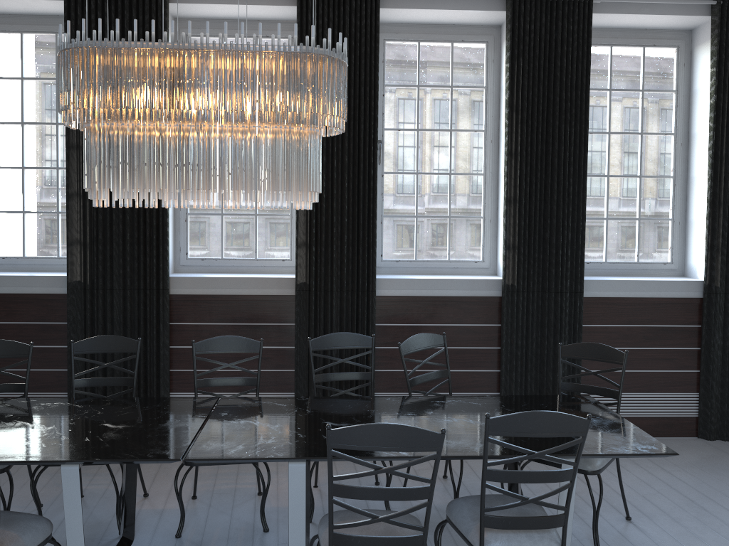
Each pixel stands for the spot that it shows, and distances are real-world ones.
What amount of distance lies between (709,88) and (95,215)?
15.3 feet

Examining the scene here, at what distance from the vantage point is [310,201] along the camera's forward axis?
2.84 metres

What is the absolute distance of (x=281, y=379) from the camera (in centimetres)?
471

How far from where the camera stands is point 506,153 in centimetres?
462

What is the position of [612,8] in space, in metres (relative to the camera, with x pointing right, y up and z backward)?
(1.84, 1.78, -4.69)

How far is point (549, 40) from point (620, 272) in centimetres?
193

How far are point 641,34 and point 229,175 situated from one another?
3.90m

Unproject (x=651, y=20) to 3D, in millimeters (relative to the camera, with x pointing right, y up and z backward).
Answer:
(2202, 1745, -4847)

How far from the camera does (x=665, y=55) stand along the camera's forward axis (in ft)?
16.7

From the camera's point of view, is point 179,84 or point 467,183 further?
point 467,183

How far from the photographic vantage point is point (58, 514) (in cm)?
347

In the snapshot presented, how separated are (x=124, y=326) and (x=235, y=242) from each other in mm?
1035

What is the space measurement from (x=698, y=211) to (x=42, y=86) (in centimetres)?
521

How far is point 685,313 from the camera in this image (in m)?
4.80

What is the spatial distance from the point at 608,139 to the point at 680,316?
1.49 metres

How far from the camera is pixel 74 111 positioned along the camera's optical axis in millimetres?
2640

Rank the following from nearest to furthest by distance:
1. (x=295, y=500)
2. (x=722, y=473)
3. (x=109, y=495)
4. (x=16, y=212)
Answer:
(x=295, y=500), (x=109, y=495), (x=722, y=473), (x=16, y=212)

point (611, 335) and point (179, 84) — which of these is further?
point (611, 335)

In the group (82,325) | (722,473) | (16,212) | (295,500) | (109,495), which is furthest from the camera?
(16,212)

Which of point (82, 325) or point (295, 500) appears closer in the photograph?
point (295, 500)

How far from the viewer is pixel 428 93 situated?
502 centimetres

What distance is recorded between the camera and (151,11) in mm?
4526

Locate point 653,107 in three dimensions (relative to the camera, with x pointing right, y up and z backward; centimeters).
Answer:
(234, 113, -510)
